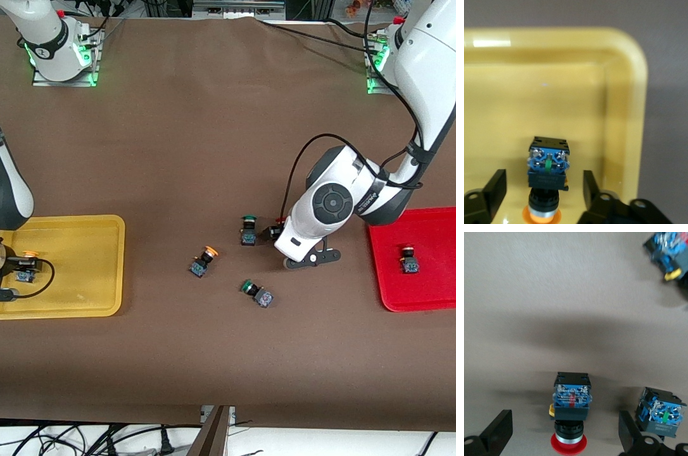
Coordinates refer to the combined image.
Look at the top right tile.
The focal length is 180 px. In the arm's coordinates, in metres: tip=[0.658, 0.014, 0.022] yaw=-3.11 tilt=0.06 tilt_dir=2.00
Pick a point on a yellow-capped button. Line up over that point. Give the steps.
Yellow-capped button: at (547, 172)
Going straight down, the gripper lands at: (546, 178)
Gap right in the picture ≈ 0.001 m
Gap up in the picture ≈ 0.008 m
Picture right, in the arm's axes = (cos(yaw), sin(yaw)) = (cos(-3.11), sin(-3.11)) = (-1.000, -0.032)
Picture up, in the arm's axes = (-sin(yaw), cos(yaw)) = (0.032, -1.000)
Move = gap right × picture right + gap up × picture up = 0.001 × (-1.000, -0.032) + 0.008 × (0.032, -1.000) = (-0.001, -0.008) m
Target = tip + move = (0.658, 0.014) + (-0.001, -0.008) = (0.657, 0.006) m
Distance to move = √((-0.001)² + (-0.008)²) = 0.008 m
Lined up already (within 0.02 m)? 0.008 < 0.02, so yes
